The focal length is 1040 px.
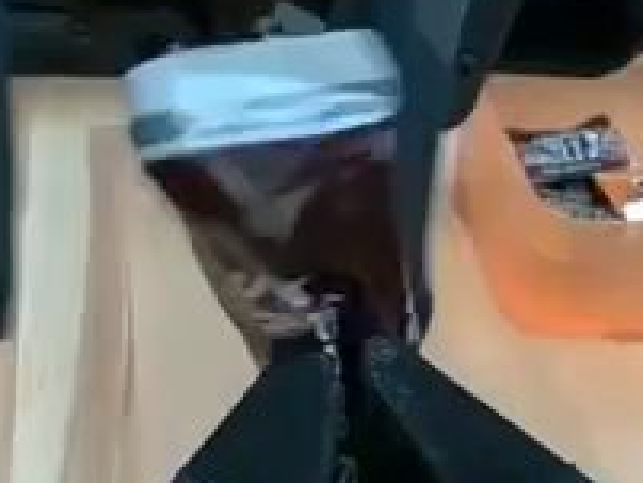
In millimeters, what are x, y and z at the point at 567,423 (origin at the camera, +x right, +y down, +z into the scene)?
(93, 69, 402)

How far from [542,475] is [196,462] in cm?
2.5

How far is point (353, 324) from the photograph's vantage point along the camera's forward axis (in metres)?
0.108

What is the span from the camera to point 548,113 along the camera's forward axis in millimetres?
503

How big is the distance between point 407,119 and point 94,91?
0.433 meters

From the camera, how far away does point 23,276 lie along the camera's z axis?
0.421 metres

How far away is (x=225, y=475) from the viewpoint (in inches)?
2.97

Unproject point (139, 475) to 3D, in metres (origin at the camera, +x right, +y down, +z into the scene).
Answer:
(-0.063, 0.079, 0.354)

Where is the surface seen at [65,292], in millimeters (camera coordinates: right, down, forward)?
(-104, 20, 416)

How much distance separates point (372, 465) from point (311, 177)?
0.092 ft

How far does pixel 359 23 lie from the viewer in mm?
147

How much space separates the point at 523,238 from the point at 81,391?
0.593 feet

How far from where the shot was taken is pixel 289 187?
0.335ft

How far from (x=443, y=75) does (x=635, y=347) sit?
1.095 ft

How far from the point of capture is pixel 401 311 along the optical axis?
11.1 centimetres

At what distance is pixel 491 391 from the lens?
1.343 ft

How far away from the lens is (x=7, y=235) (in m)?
0.109

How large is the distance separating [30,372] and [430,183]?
28.8 cm
